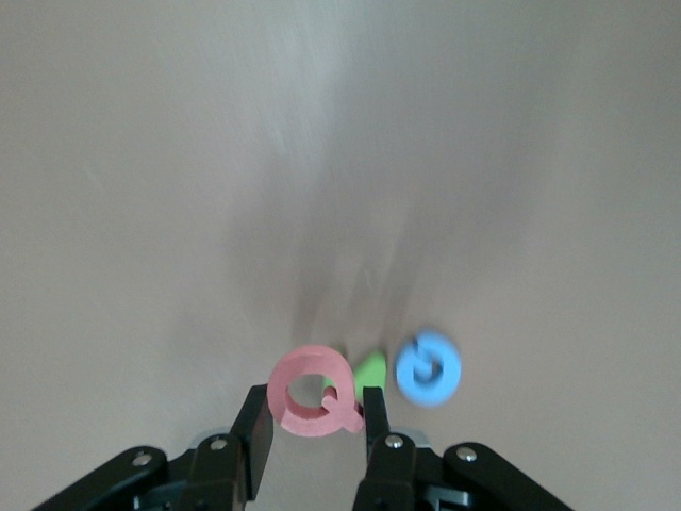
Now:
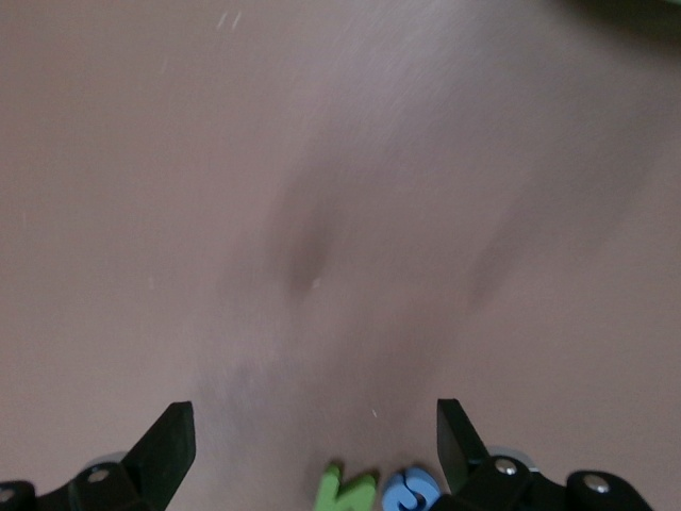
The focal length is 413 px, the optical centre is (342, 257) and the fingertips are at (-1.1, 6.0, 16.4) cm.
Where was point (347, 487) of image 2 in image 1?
[355, 371]
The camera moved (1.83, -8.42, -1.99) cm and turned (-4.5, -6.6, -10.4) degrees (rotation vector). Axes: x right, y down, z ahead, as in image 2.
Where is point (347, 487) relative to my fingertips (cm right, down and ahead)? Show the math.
Same point in image 1: (355, 371)
Lens distortion: small
Corrected for the turn = (355, 371) rotated by (4.5, 6.6, 10.4) degrees = (384, 342)
Disparity in y = 342 − 487 = -145 px
Pixels from centre = 342 − 257 = 85 px
Depth = (focal length × move down − pixels from centre × move ahead) ÷ disparity = (413 × (-8.42) − 85 × (-1.99)) ÷ (-145) = (-3477.46 − (-169.15)) ÷ (-145) = -3308.31 ÷ (-145) = 22.8 cm
Right of the camera = (x − centre x) × depth ÷ focal length = (347 − 342) × 22.8 ÷ 413 = 0.3 cm
Down from the camera = (y − centre y) × depth ÷ focal length = (487 − 257) × 22.8 ÷ 413 = 12.7 cm
From the fingertips = (right, down, depth) − fingertips = (0.3, 12.7, 22.8) − (-1.1, 6.0, 16.4) = (1.4, 6.7, 6.4) cm
If I closed now, would that point be between the fingertips? no
